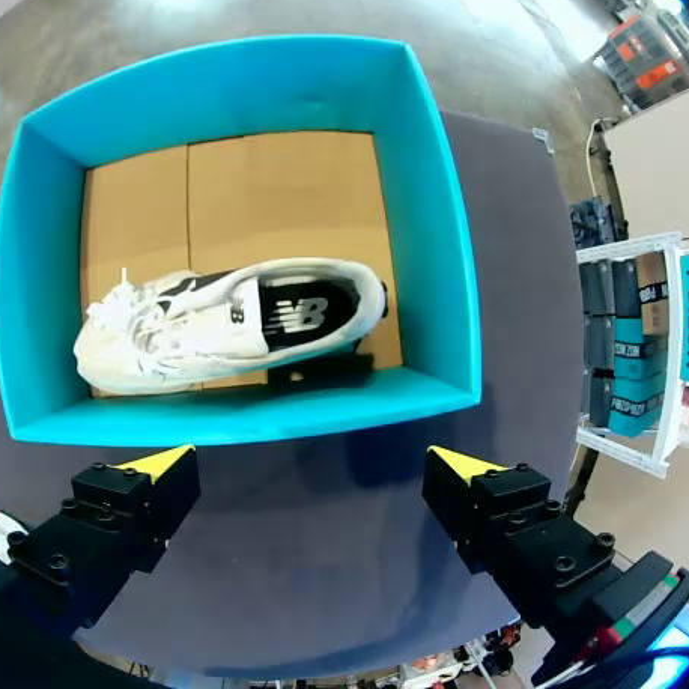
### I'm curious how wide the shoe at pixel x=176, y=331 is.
7.1 cm

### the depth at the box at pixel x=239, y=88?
21.9 cm

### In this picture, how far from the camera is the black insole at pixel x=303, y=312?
26.7 cm

